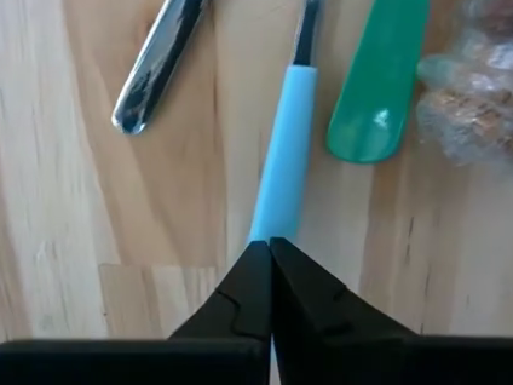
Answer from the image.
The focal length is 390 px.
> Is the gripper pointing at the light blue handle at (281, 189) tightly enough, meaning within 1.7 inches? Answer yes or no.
yes
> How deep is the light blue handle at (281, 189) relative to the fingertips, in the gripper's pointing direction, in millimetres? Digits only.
6
